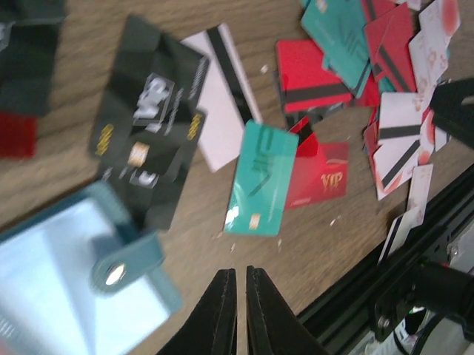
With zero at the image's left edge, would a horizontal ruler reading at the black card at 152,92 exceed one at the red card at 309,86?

no

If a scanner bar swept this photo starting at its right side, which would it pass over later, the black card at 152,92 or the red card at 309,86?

the black card

